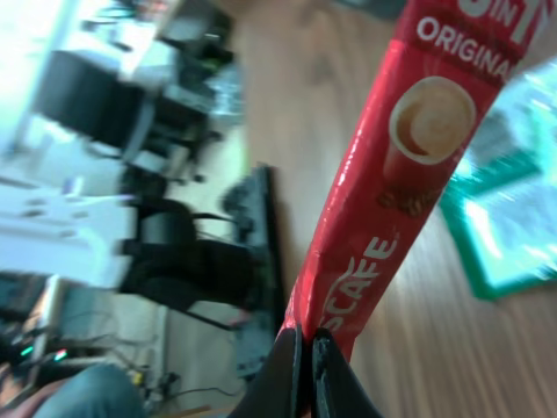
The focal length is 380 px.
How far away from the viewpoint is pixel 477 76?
2.86 inches

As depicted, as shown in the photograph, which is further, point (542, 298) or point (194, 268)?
point (194, 268)

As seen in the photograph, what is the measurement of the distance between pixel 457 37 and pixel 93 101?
2.831 metres

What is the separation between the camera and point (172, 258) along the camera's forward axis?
31.0 centimetres

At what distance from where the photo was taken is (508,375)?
218 millimetres

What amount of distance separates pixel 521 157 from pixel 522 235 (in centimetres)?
5.2

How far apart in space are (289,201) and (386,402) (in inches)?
9.48

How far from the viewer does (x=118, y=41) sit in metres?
2.151

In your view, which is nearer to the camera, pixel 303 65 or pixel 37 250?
pixel 37 250

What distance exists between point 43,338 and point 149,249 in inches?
44.72

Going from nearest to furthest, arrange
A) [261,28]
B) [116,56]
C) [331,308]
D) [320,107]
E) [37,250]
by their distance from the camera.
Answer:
[331,308], [37,250], [320,107], [261,28], [116,56]

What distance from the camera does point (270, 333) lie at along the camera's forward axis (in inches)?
14.50

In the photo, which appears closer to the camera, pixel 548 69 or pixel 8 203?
pixel 548 69

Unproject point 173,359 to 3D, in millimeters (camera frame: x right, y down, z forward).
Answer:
(-590, 853, 2178)

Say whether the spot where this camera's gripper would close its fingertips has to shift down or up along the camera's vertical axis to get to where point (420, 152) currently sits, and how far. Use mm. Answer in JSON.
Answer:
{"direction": "up", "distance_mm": 47}

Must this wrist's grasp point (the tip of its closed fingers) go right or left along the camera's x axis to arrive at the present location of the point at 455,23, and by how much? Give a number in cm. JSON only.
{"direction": "right", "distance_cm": 2.7}

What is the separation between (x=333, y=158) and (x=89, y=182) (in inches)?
121.29

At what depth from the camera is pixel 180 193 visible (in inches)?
105.80

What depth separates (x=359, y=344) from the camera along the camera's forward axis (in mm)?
315

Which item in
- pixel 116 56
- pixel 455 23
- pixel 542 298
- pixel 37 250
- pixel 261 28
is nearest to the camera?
pixel 455 23

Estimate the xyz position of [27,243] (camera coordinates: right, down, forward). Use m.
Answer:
(-0.178, 0.024, 0.279)

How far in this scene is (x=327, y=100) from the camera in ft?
1.452

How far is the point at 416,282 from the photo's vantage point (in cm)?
28.7

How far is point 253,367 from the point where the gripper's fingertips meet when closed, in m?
0.305

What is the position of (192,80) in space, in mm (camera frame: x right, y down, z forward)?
(-506, -759, 2266)

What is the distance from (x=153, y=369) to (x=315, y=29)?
2.256 metres

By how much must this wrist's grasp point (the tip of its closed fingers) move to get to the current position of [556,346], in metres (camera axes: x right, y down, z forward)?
(0.153, 0.045, 0.109)
